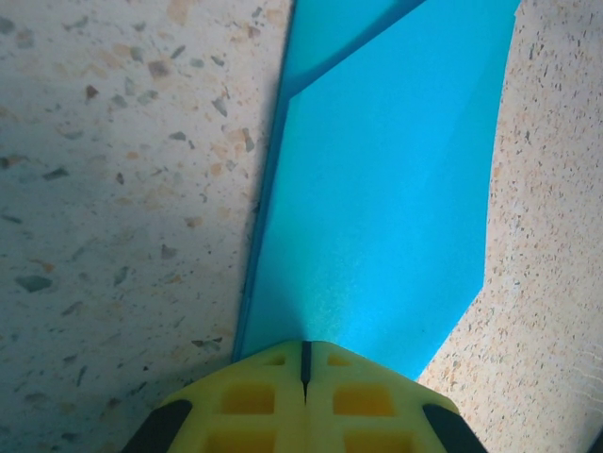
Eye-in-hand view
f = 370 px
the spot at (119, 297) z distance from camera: 6.6 centimetres
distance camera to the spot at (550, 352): 22.1 centimetres
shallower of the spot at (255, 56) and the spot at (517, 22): the spot at (255, 56)
